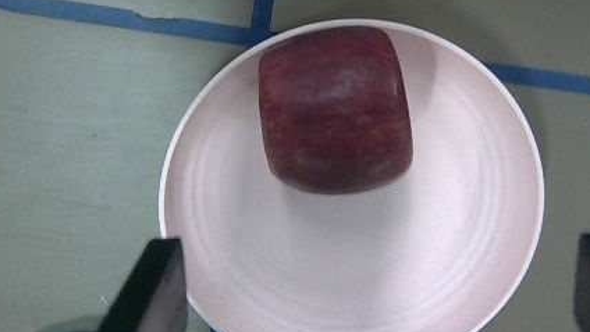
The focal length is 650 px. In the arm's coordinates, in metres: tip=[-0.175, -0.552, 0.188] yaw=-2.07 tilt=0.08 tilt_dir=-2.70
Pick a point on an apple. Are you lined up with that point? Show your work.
Apple: at (334, 109)
Spot straight below the gripper: (347, 120)
Offset right in the picture: about -0.005 m
Offset up in the picture: about 0.005 m
Picture right, in the arm's axes = (cos(yaw), sin(yaw)) = (cos(-2.07), sin(-2.07)) = (-0.479, -0.878)
Picture up, in the arm's axes = (-sin(yaw), cos(yaw)) = (0.878, -0.479)
Move = offset right * picture right + offset up * picture up = -0.005 * (-0.479, -0.878) + 0.005 * (0.878, -0.479) = (0.007, 0.002) m
Target = tip + move = (-0.175, -0.552) + (0.007, 0.002) = (-0.168, -0.550) m
Distance to move = sqrt(0.007^2 + 0.002^2) = 0.007 m
Lined up (within 0.02 m)? 0.007 < 0.02, so yes
